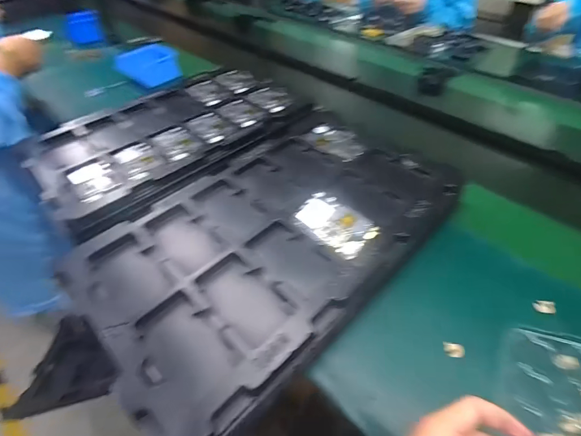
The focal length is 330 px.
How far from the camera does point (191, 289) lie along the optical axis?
43.9cm

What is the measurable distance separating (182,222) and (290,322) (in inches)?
9.53

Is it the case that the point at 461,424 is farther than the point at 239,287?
No

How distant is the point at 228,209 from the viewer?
21.00 inches

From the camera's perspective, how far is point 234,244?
0.48 m

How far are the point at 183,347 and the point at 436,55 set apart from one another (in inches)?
43.38

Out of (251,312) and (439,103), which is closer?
(251,312)

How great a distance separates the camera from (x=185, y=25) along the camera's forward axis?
1.79 m

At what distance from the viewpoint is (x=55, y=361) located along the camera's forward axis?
783mm

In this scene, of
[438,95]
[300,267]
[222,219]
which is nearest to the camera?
[300,267]

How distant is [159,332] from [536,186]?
825mm

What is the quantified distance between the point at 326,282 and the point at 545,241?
1.345 ft

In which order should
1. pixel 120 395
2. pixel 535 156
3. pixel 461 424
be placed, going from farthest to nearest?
pixel 535 156 > pixel 120 395 > pixel 461 424

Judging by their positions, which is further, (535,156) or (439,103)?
(439,103)

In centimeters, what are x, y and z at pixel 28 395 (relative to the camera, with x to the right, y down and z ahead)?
(-56.5, 38.5, 74.8)

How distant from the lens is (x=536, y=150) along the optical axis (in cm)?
68.6

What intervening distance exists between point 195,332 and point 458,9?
1.51m

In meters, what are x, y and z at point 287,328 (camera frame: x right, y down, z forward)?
(-0.002, 0.130, 0.386)

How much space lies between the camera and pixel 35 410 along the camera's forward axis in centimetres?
73.4

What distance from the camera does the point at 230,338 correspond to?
38.9cm

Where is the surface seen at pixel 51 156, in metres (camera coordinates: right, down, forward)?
(-0.489, -0.125, 0.711)

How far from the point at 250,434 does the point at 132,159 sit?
69.3cm

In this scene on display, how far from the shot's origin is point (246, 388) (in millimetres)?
341
